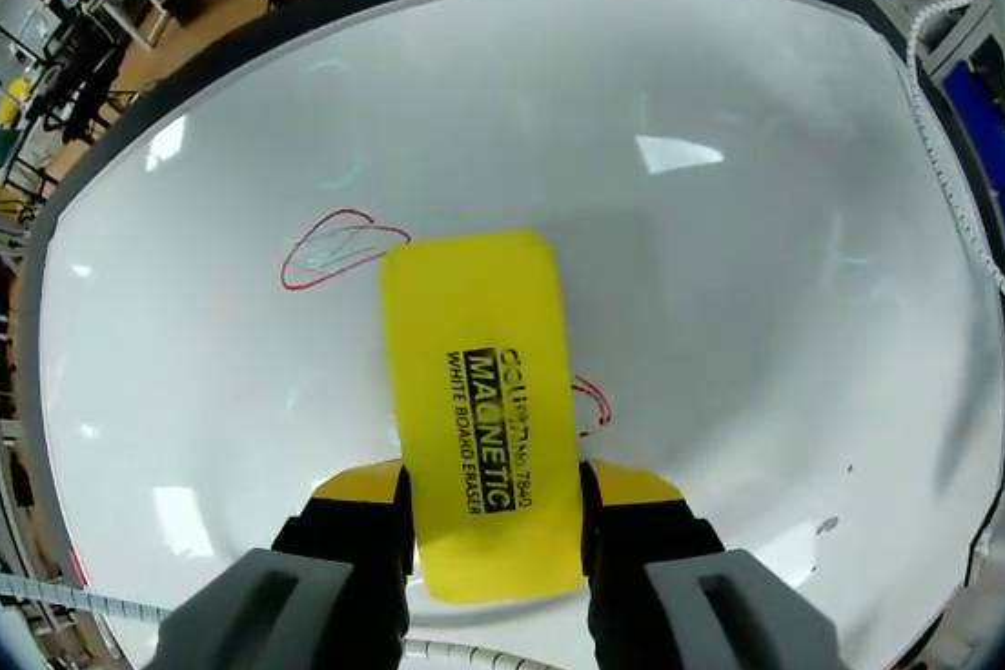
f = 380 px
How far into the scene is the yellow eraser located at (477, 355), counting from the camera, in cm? around 9.6cm
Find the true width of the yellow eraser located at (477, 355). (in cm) around 4.6cm
